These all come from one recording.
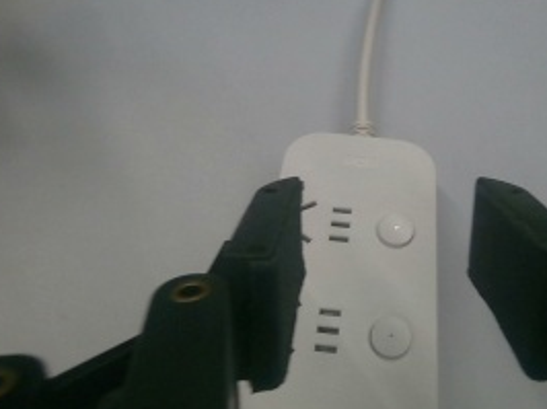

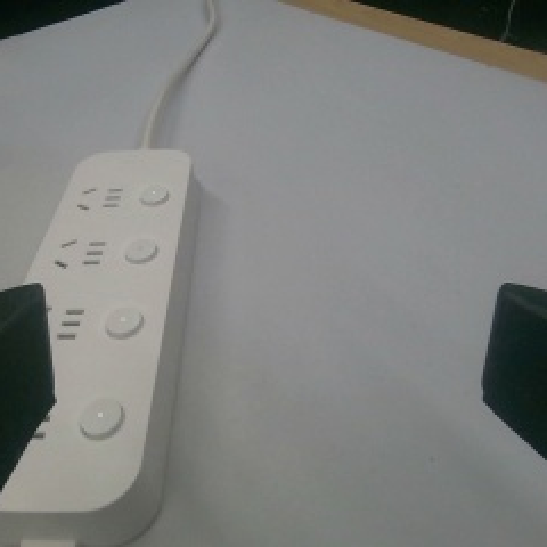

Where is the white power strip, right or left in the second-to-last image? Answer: Right.
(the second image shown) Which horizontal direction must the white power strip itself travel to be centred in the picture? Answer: Right.
